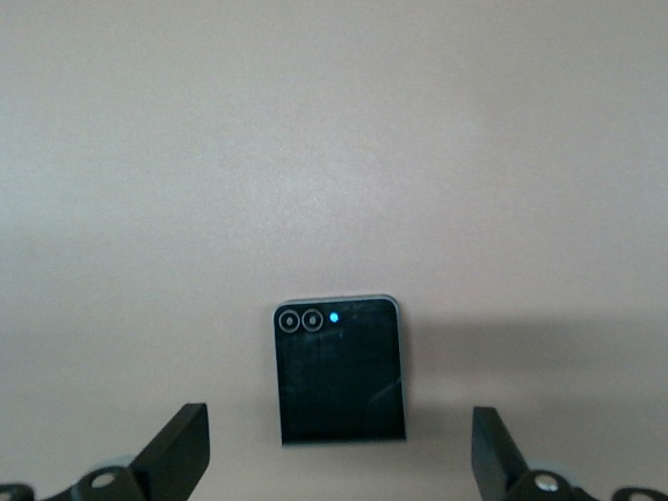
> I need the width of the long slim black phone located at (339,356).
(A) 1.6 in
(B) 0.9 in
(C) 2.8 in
C
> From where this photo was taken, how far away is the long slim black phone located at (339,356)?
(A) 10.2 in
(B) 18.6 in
A
